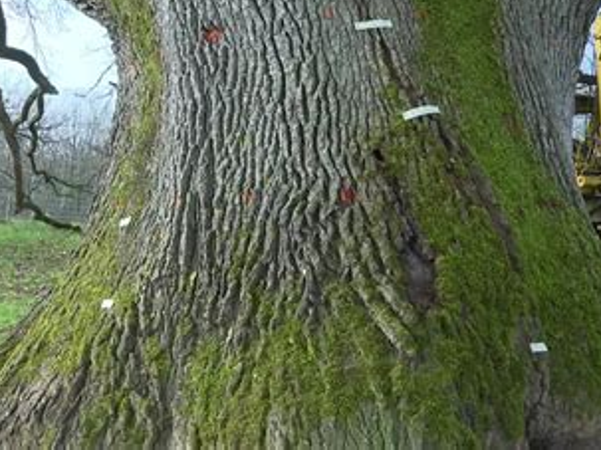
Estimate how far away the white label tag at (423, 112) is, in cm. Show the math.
Edge pixels: (401, 116), (439, 108)
Actual size ≈ 16.0 cm
Size in pixels = √((439 - 401)² + (116 - 108)²) = 39 px
Focal length ≈ 950 px
Depth = focal length · actual size / size in pixels = 950 · 16.0 / 39 = 389.7 cm
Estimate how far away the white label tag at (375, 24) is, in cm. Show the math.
Edge pixels: (353, 26), (392, 23)
Actual size ≈ 16.2 cm
Size in pixels = √((392 - 353)² + (26 - 23)²) = 39 px
Depth = focal length · actual size / size in pixels = 950 · 16.2 / 39 = 394.6 cm
